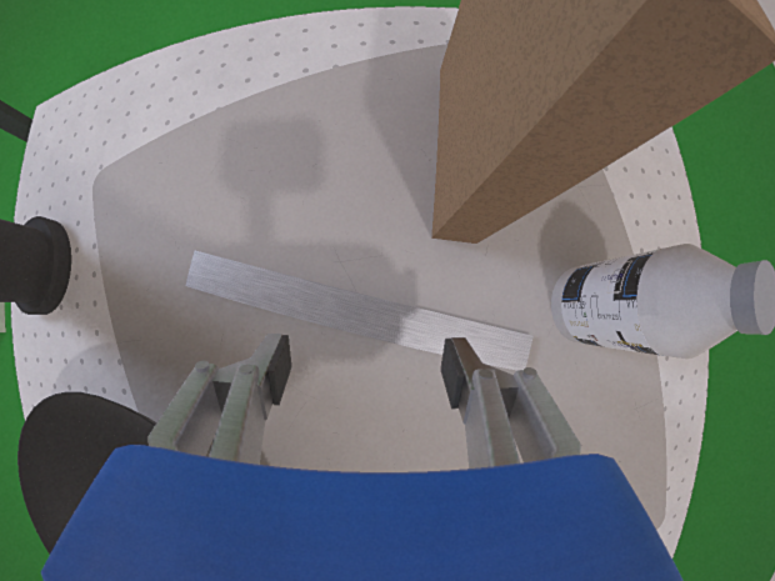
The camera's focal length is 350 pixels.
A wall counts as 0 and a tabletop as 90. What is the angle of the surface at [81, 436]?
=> 46°
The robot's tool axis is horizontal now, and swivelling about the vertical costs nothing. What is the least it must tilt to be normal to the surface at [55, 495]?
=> 42°
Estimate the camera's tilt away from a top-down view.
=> 4°
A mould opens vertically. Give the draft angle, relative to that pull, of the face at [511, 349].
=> 90°
